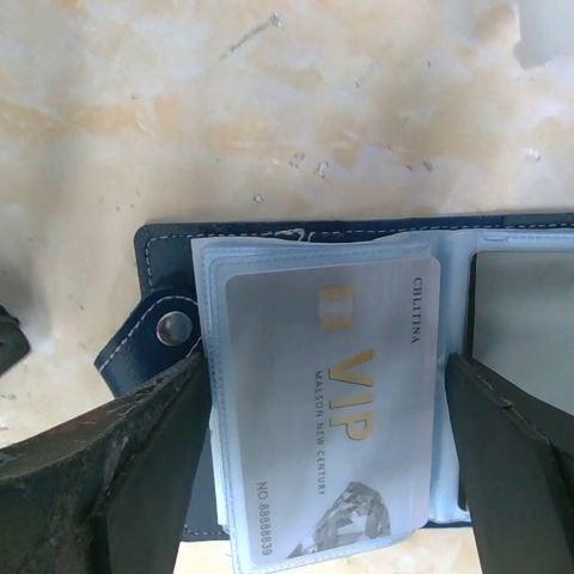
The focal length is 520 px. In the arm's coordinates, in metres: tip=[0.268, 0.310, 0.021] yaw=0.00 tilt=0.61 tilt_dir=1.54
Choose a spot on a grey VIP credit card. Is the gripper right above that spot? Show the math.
Grey VIP credit card: pixel (328, 407)
Going straight down, the gripper lands at: (331, 361)
Gap right in the image ≈ -0.001 m
Gap up in the image ≈ -0.011 m
Image right, in the arm's axes = (cos(yaw), sin(yaw)) = (cos(0.00), sin(0.00)) = (1.000, 0.000)
Image up, in the arm's axes = (-sin(yaw), cos(yaw)) = (0.000, 1.000)
Move = gap right * image right + gap up * image up = -0.001 * (1.000, 0.000) + (-0.011) * (0.000, 1.000) = (-0.001, -0.011) m
Goal = tip + move = (0.268, 0.310) + (-0.001, -0.011) = (0.267, 0.299) m
Distance to move = sqrt((-0.001)^2 + (-0.011)^2) = 0.011 m
Lined up (within 0.02 m)? 0.011 < 0.02, so yes
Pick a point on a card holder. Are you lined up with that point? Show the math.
Card holder: pixel (316, 233)
Going straight down, the gripper lands at: (331, 361)
Gap right in the image ≈ -0.004 m
Gap up in the image ≈ 0.036 m
Image right, in the arm's axes = (cos(yaw), sin(yaw)) = (cos(0.00), sin(0.00)) = (1.000, 0.000)
Image up, in the arm's axes = (-sin(yaw), cos(yaw)) = (0.000, 1.000)
Move = gap right * image right + gap up * image up = -0.004 * (1.000, 0.000) + 0.036 * (0.000, 1.000) = (-0.004, 0.036) m
Goal = tip + move = (0.268, 0.310) + (-0.004, 0.036) = (0.264, 0.346) m
Distance to move = sqrt((-0.004)^2 + 0.036^2) = 0.036 m
Lined up (within 0.02 m)? 0.036 >= 0.02, so no
